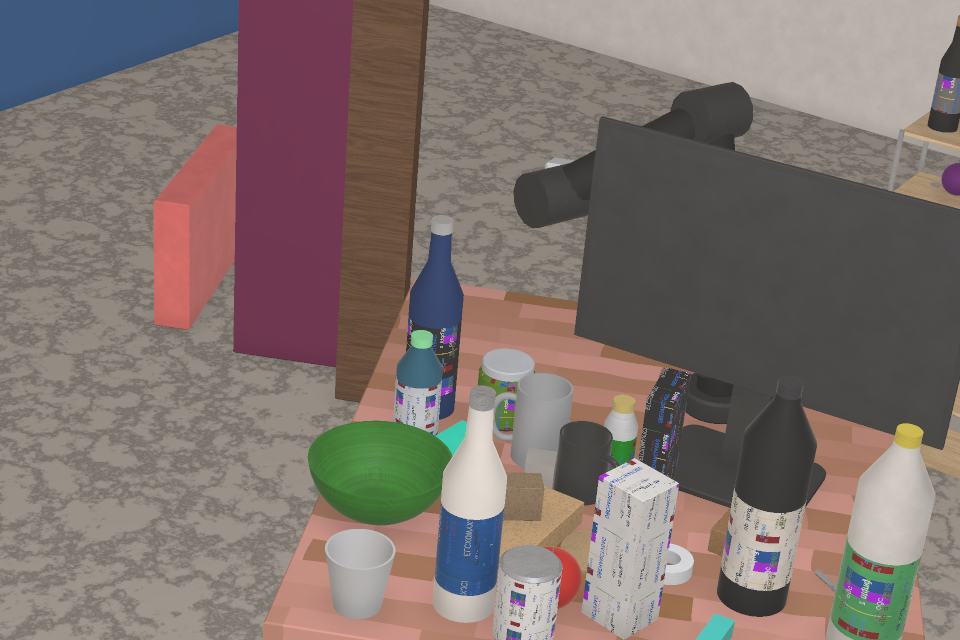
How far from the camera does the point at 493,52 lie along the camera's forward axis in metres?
5.925

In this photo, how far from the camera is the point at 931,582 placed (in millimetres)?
3408

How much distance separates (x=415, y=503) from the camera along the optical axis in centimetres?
225.2

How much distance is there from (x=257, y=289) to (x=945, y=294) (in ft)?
6.517

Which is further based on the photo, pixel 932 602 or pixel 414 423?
pixel 932 602

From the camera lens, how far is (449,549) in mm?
2102

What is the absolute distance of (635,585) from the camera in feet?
6.905

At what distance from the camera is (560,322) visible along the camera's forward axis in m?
2.855

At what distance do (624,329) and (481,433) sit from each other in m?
0.490

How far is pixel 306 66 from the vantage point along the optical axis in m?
3.645

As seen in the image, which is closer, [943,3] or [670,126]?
[670,126]

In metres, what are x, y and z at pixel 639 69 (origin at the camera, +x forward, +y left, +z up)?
(5.889, -0.530, 0.832)

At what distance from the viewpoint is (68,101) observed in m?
5.240

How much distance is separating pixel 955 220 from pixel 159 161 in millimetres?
3105

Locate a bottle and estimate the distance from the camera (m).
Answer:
[884,544], 2.038 m

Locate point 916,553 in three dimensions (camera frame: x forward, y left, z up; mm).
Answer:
(2054, -506, -271)

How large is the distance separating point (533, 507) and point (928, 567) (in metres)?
1.446

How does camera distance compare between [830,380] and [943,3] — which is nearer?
[830,380]
